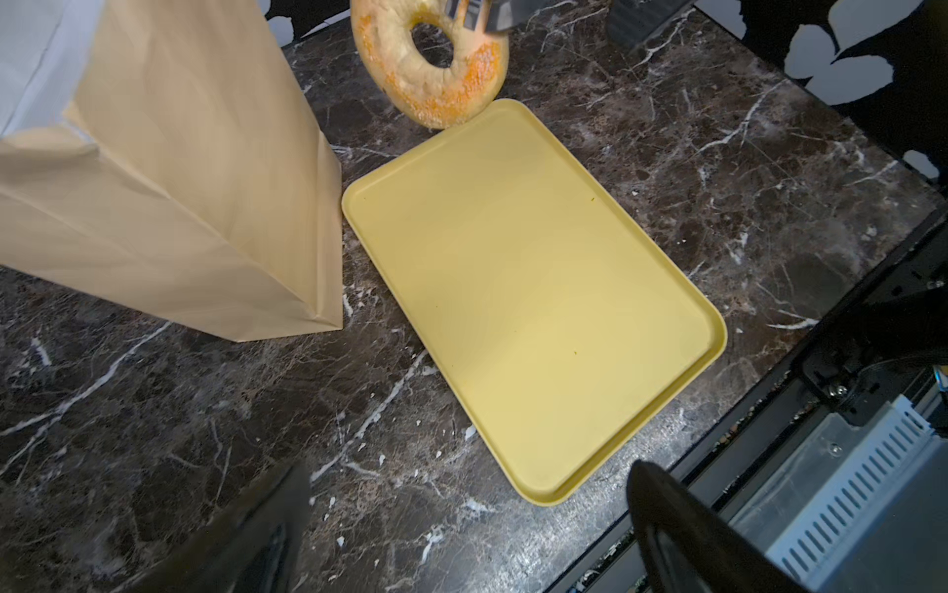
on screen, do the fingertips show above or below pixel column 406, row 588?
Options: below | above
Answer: above
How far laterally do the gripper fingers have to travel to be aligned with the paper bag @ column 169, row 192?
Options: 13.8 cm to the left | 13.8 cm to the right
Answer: 13.8 cm to the left
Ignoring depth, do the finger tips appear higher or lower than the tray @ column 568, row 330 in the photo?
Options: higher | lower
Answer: lower
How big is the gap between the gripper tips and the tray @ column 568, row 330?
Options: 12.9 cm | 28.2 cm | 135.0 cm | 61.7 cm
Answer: 28.2 cm
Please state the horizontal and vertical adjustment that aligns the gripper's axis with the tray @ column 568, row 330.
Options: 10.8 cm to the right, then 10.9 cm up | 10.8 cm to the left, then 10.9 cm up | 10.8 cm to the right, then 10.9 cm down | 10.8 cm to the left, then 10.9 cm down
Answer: 10.8 cm to the right, then 10.9 cm down
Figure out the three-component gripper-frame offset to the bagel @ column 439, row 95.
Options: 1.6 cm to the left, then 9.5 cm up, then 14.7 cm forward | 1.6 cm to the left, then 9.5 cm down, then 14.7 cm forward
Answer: 1.6 cm to the left, then 9.5 cm up, then 14.7 cm forward
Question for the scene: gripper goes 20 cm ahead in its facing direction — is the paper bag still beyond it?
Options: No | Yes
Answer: No
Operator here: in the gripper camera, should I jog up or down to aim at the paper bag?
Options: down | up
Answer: up
